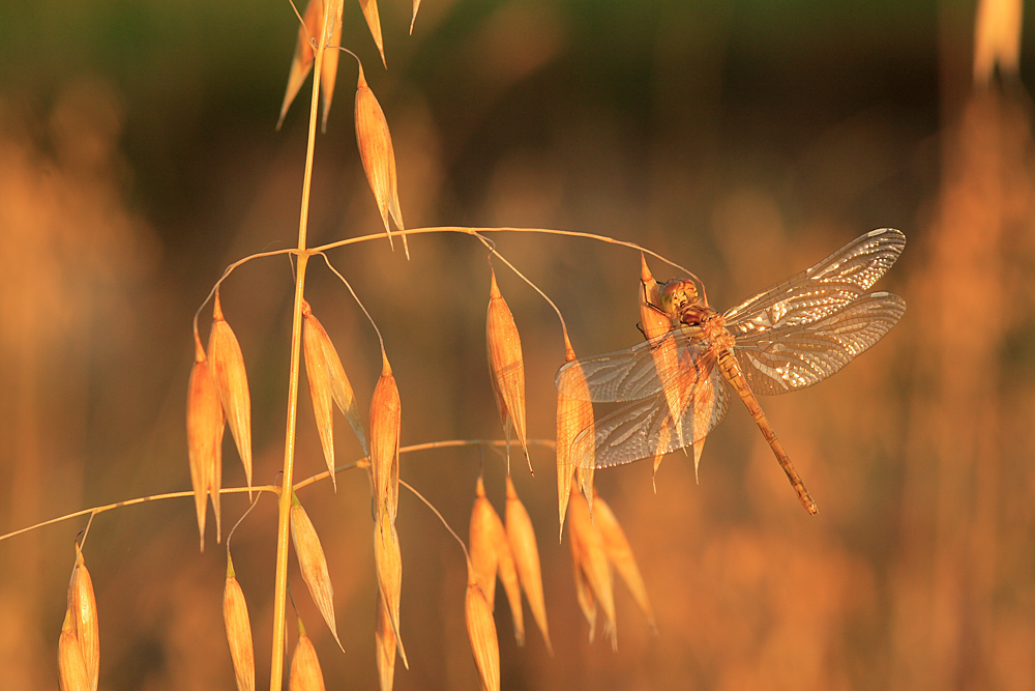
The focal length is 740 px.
[INFO] the dried oat seed pod at pixel x=204, y=441 tip-to-tip length: 2.2 centimetres.
[INFO] the drooping seed head at pixel x=506, y=364 long side: 2.4 centimetres.
[INFO] the drooping seed head at pixel x=506, y=364 width (real): 0.4 centimetres.
[INFO] the oat husk at pixel x=231, y=384 longest visible dimension: 2.3 centimetres.
